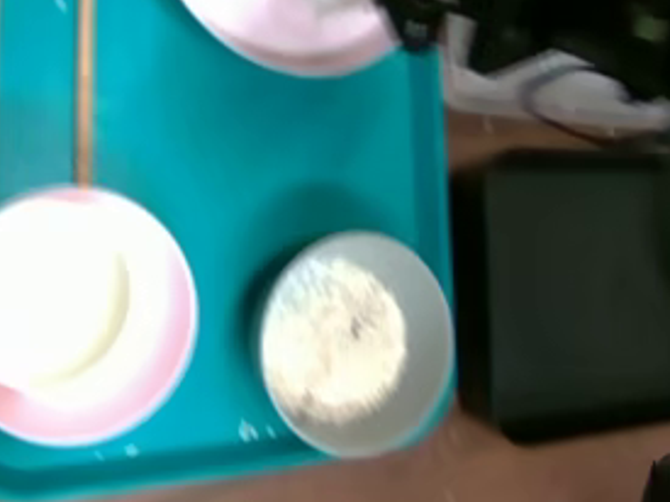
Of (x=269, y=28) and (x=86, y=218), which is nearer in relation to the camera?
(x=86, y=218)

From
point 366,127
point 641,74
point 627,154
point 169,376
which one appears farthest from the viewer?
point 627,154

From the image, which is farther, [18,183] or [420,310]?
[420,310]

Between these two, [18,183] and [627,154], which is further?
[627,154]

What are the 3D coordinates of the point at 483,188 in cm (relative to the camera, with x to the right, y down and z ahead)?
(9.0, -3.9, 49.8)

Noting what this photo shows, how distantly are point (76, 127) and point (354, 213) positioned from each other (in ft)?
0.576

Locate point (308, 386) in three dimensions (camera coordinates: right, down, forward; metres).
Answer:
(-0.017, 0.077, 0.462)

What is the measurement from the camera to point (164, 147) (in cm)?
43.5

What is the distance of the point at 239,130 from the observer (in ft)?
1.499

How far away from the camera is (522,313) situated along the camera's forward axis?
0.555m

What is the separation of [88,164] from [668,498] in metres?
0.367

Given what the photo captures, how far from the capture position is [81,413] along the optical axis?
373mm

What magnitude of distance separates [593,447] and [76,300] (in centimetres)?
40.4

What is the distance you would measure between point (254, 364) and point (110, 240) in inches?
5.91

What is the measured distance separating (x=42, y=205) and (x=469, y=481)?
1.123 ft

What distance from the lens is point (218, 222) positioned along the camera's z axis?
0.450 meters

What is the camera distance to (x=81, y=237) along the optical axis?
32.9 cm

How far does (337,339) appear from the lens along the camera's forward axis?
471 mm

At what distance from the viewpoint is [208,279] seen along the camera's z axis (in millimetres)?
447

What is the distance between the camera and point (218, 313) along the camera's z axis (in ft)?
1.476

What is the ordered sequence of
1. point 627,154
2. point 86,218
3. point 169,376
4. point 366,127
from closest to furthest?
point 86,218, point 169,376, point 366,127, point 627,154

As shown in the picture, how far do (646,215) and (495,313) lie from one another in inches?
6.22

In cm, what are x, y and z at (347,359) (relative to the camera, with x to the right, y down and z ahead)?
(0.6, 6.3, 47.2)
